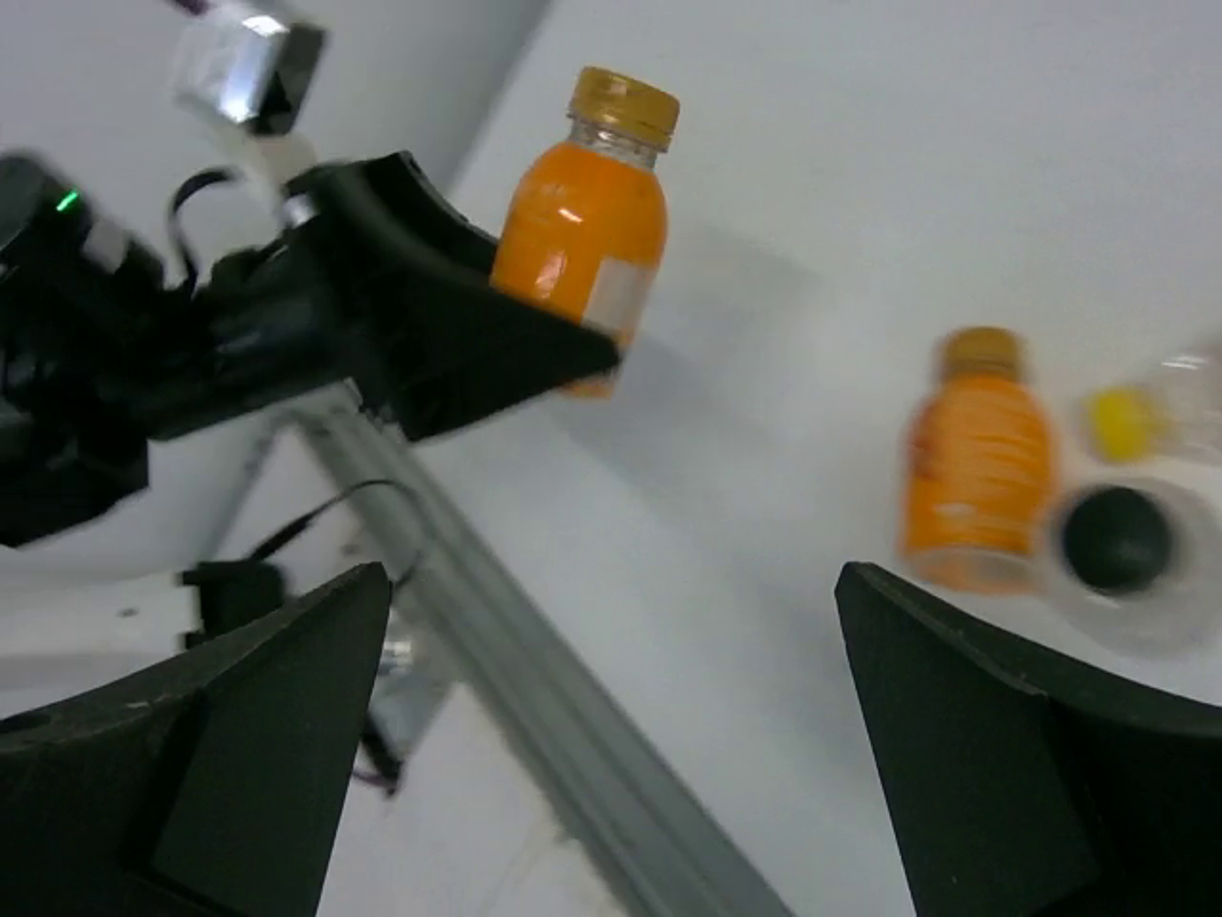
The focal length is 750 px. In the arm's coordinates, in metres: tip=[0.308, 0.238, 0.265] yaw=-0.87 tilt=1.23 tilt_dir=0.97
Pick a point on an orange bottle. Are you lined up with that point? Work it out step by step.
Orange bottle: pixel (583, 239)
Going straight down, the gripper lands at: (954, 644)
Gap right in the picture: about -0.064 m
Gap up in the picture: about 0.139 m
Picture right, in the arm's axes = (cos(yaw), sin(yaw)) = (cos(-0.87), sin(-0.87)) = (0.645, -0.764)
Picture up, in the arm's axes = (-sin(yaw), cos(yaw)) = (0.764, 0.645)
Move = gap right * picture right + gap up * picture up = -0.064 * (0.645, -0.764) + 0.139 * (0.764, 0.645) = (0.065, 0.139) m
Target = tip + move = (0.308, 0.238) + (0.065, 0.139) = (0.373, 0.377) m
Distance to move = sqrt(0.065^2 + 0.139^2) = 0.153 m
Lined up (within 0.02 m)? 0.153 >= 0.02, so no
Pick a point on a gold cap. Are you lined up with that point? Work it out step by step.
Gold cap: pixel (613, 100)
Going straight down, the gripper lands at: (954, 644)
Gap right in the picture: about -0.043 m
Gap up in the picture: about 0.187 m
Picture right, in the arm's axes = (cos(yaw), sin(yaw)) = (cos(-0.87), sin(-0.87)) = (0.645, -0.764)
Picture up, in the arm's axes = (-sin(yaw), cos(yaw)) = (0.764, 0.645)
Move = gap right * picture right + gap up * picture up = -0.043 * (0.645, -0.764) + 0.187 * (0.764, 0.645) = (0.115, 0.153) m
Target = tip + move = (0.308, 0.238) + (0.115, 0.153) = (0.423, 0.391) m
Distance to move = sqrt(0.115^2 + 0.153^2) = 0.191 m
Lined up (within 0.02 m)? 0.191 >= 0.02, so no
